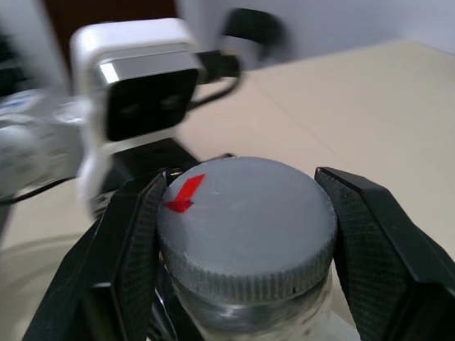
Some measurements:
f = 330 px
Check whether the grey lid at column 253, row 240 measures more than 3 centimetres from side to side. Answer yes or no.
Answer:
Yes
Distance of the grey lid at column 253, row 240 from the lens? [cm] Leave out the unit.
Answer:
7.5
